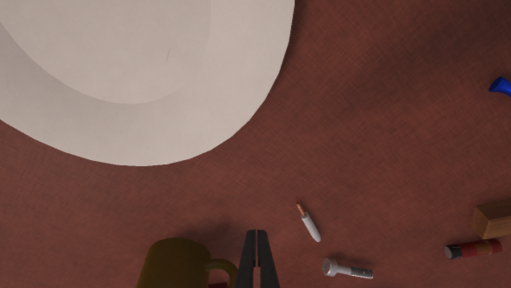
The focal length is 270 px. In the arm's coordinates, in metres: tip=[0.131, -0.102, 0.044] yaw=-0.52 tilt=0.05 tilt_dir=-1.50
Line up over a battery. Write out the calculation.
Battery: at (473, 249)
Going straight down, the gripper lands at: (252, 148)
Offset right in the picture: about 0.226 m
Offset up in the picture: about -0.124 m
Picture right, in the arm's axes = (cos(yaw), sin(yaw)) = (cos(-0.52), sin(-0.52)) = (0.868, -0.497)
Picture up, in the arm's axes = (-sin(yaw), cos(yaw)) = (0.497, 0.868)
Move = offset right * picture right + offset up * picture up = 0.226 * (0.868, -0.497) + (-0.124) * (0.497, 0.868) = (0.135, -0.220) m
New position = tip + move = (0.131, -0.102) + (0.135, -0.220) = (0.266, -0.322) m
Length of the move = sqrt(0.135^2 + (-0.220)^2) = 0.258 m
Lined up before moving (within 0.02 m)? 0.258 >= 0.02, so no
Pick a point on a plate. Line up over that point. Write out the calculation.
Plate: at (104, 45)
Going straight down, the gripper lands at: (252, 148)
Offset right in the picture: about -0.085 m
Offset up in the picture: about 0.077 m
Picture right, in the arm's axes = (cos(yaw), sin(yaw)) = (cos(-0.52), sin(-0.52)) = (0.868, -0.497)
Picture up, in the arm's axes = (-sin(yaw), cos(yaw)) = (0.497, 0.868)
Move = offset right * picture right + offset up * picture up = -0.085 * (0.868, -0.497) + 0.077 * (0.497, 0.868) = (-0.036, 0.109) m
New position = tip + move = (0.131, -0.102) + (-0.036, 0.109) = (0.095, 0.007) m
Length of the move = sqrt((-0.036)^2 + 0.109^2) = 0.115 m
Lined up before moving (within 0.02 m)? 0.115 >= 0.02, so no
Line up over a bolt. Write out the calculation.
Bolt: at (333, 267)
Going straight down, the gripper lands at: (252, 148)
Offset right in the picture: about 0.082 m
Offset up in the picture: about -0.142 m
Picture right, in the arm's axes = (cos(yaw), sin(yaw)) = (cos(-0.52), sin(-0.52)) = (0.868, -0.497)
Picture up, in the arm's axes = (-sin(yaw), cos(yaw)) = (0.497, 0.868)
Move = offset right * picture right + offset up * picture up = 0.082 * (0.868, -0.497) + (-0.142) * (0.497, 0.868) = (0.001, -0.164) m
New position = tip + move = (0.131, -0.102) + (0.001, -0.164) = (0.132, -0.266) m
Length of the move = sqrt(0.001^2 + (-0.164)^2) = 0.164 m
Lined up before moving (within 0.02 m)? 0.164 >= 0.02, so no
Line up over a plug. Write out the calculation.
Plug: at (308, 223)
Going straight down, the gripper lands at: (252, 148)
Offset right in the picture: about 0.050 m
Offset up in the picture: about -0.080 m
Picture right, in the arm's axes = (cos(yaw), sin(yaw)) = (cos(-0.52), sin(-0.52)) = (0.868, -0.497)
Picture up, in the arm's axes = (-sin(yaw), cos(yaw)) = (0.497, 0.868)
Move = offset right * picture right + offset up * picture up = 0.050 * (0.868, -0.497) + (-0.080) * (0.497, 0.868) = (0.004, -0.094) m
New position = tip + move = (0.131, -0.102) + (0.004, -0.094) = (0.135, -0.196) m
Length of the move = sqrt(0.004^2 + (-0.094)^2) = 0.094 m
Lined up before moving (within 0.02 m)? 0.094 >= 0.02, so no
